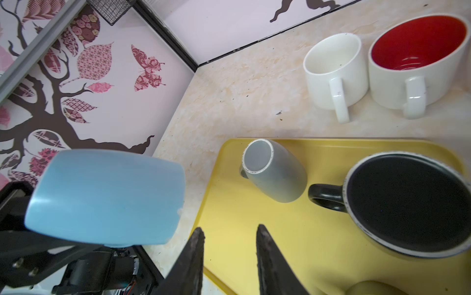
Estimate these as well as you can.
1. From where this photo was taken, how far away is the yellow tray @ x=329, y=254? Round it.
roughly 22cm
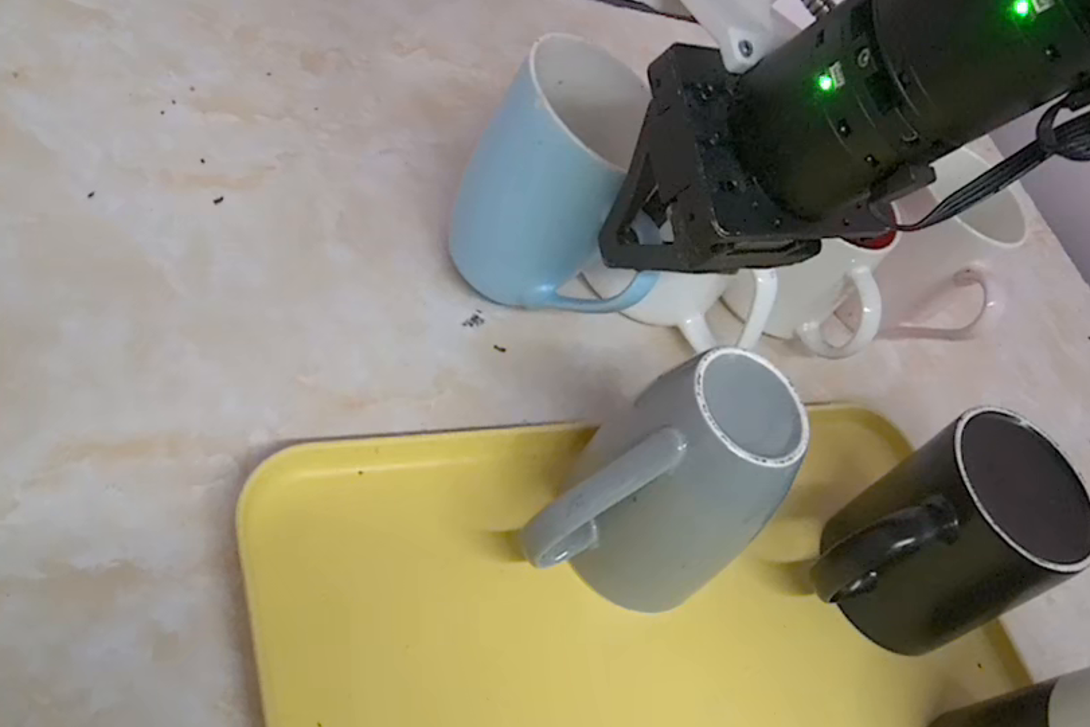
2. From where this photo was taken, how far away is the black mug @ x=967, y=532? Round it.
roughly 39cm
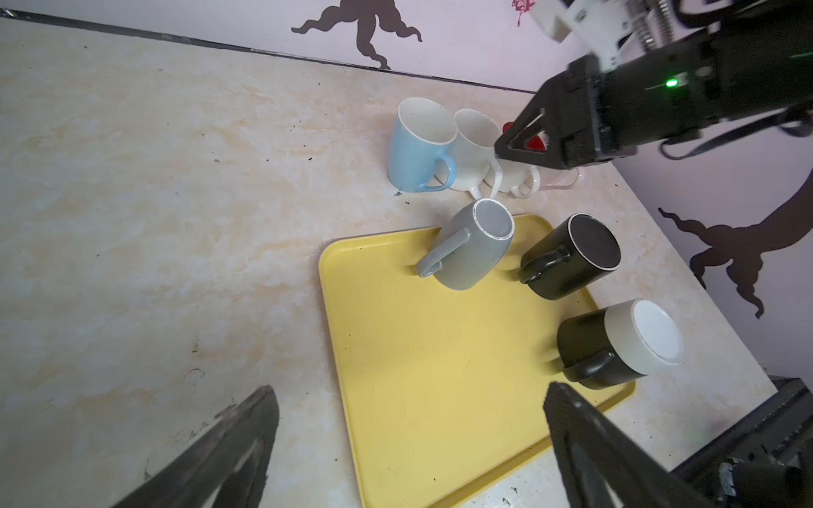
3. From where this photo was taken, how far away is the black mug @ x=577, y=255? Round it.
roughly 34cm
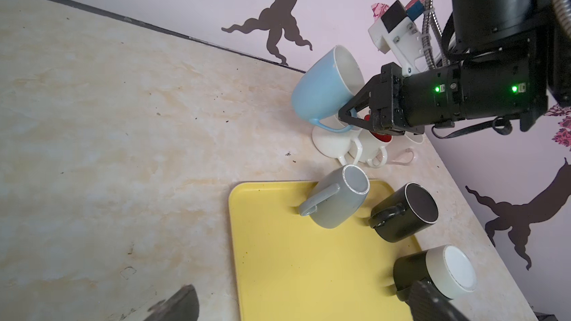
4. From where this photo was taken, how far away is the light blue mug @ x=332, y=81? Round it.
roughly 31cm
